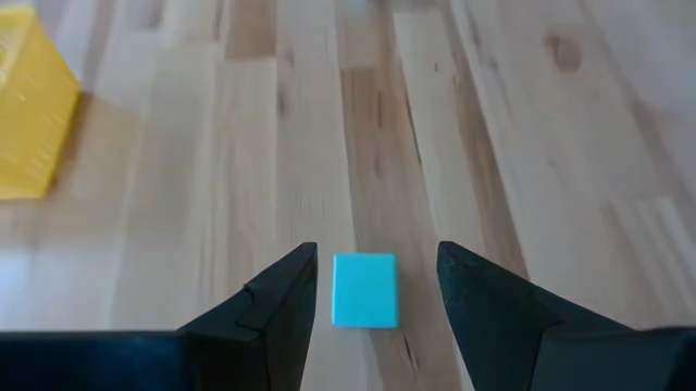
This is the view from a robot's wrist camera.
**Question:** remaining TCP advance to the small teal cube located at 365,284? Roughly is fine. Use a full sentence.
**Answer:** In the gripper's forward direction, the gap from the tips to the small teal cube located at 365,284 measures 4 cm.

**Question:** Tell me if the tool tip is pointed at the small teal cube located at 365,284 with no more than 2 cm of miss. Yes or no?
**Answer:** No.

